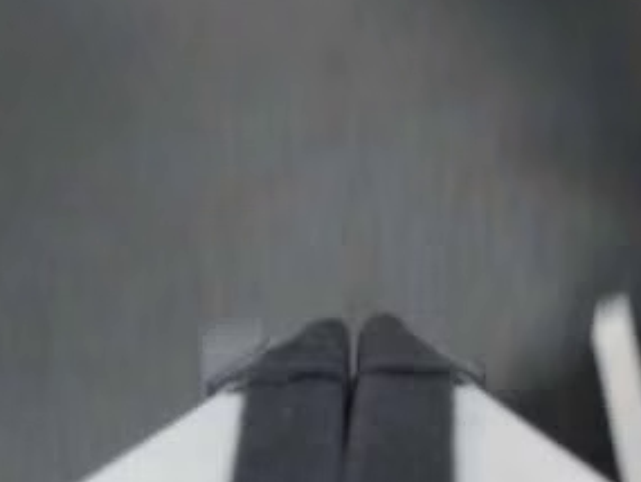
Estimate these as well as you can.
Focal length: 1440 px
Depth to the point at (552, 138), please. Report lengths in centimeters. 44.7 cm.
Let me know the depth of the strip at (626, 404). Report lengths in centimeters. Roughly 37.3 cm.
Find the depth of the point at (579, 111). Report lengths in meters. Around 0.452 m.
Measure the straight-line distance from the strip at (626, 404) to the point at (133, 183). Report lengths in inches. It's about 7.6 in.
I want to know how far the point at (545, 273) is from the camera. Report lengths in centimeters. 41.1 cm from the camera.
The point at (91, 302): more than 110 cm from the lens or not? no
